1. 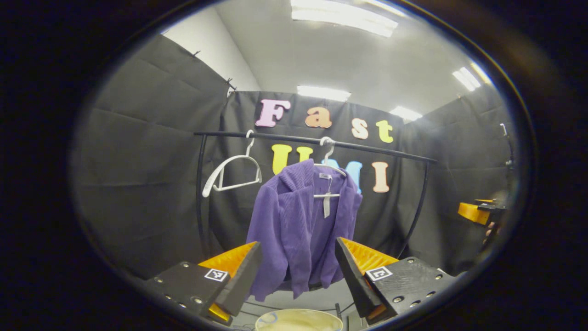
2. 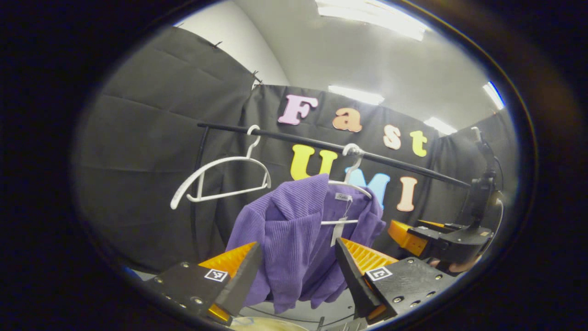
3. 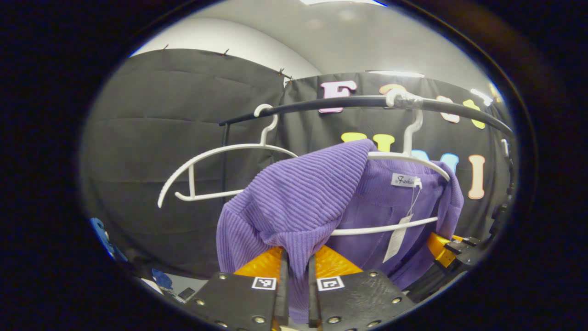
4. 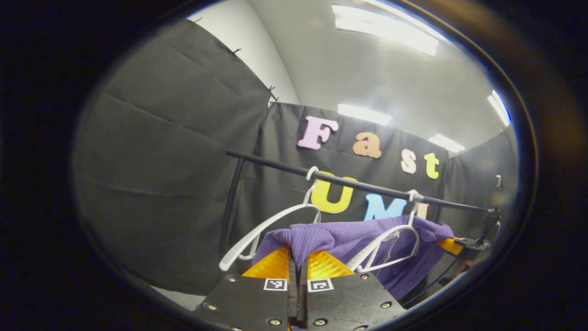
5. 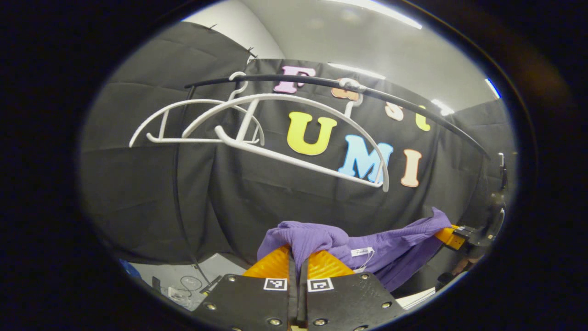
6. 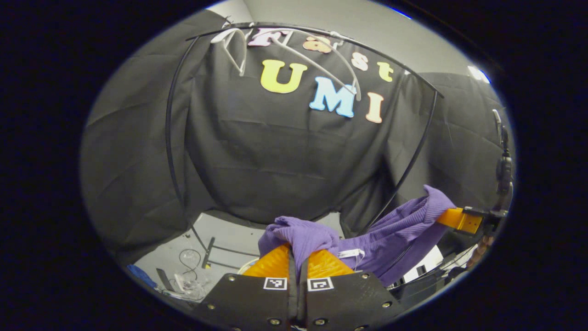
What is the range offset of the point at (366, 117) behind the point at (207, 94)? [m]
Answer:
The range offset of the point at (366, 117) beyond the point at (207, 94) is 0.30m.
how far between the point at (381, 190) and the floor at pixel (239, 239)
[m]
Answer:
The estimated distance from the floor at pixel (239, 239) to the point at (381, 190) is 1.36m.
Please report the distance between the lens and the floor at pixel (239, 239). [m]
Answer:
The camera is separated from the floor at pixel (239, 239) by 0.97m.
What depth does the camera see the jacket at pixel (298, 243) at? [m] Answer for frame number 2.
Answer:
The distance between the lens and the jacket at pixel (298, 243) is 0.22m.
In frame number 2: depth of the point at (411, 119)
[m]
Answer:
Relative to the camera, the point at (411, 119) sits at a depth of 1.09m.
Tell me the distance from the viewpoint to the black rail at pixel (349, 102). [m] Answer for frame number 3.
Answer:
The range from the camera to the black rail at pixel (349, 102) is 0.20m.
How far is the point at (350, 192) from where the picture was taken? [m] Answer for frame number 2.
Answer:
The picture puts the point at (350, 192) at a depth of 0.32m.
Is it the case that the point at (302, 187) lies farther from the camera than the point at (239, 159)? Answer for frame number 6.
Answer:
Yes.
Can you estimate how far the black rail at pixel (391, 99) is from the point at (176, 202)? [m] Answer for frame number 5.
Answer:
Measured in 3D, the distance from the point at (176, 202) to the black rail at pixel (391, 99) is 0.72m.
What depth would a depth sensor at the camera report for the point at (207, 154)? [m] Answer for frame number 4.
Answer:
The picture puts the point at (207, 154) at a depth of 0.79m.
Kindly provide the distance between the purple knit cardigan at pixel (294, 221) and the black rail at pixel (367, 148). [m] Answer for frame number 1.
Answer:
The actual distance between the purple knit cardigan at pixel (294, 221) and the black rail at pixel (367, 148) is close to 0.35m.
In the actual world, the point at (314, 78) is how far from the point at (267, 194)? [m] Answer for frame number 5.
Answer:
The estimated distance from the point at (267, 194) to the point at (314, 78) is 0.91m.
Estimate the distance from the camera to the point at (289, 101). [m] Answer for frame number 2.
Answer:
The camera's distance to the point at (289, 101) comes out to 1.25m.
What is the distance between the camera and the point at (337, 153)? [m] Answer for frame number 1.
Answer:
From the lens, the point at (337, 153) is about 1.29m away.
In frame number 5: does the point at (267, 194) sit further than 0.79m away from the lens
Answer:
Yes.
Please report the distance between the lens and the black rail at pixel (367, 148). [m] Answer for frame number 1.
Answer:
The black rail at pixel (367, 148) is at a depth of 0.45m.
